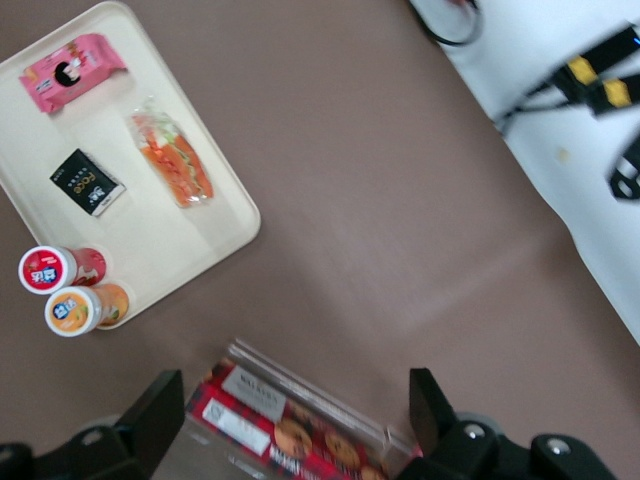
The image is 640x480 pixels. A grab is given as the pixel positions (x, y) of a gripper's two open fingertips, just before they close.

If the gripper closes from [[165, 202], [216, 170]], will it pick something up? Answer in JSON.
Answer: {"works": true}

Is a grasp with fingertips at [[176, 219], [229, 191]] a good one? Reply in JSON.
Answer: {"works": false, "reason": "slips"}

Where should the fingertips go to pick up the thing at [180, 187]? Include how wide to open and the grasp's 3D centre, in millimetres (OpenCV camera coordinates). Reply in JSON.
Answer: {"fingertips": [[159, 183], [205, 150]], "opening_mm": 74, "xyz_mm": [-187, -97, 505]}

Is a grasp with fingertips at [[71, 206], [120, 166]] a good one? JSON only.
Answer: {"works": true}

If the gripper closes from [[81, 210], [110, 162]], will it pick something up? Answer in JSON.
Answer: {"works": true}

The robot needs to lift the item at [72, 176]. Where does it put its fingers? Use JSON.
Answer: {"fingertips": [[73, 205], [112, 162]]}

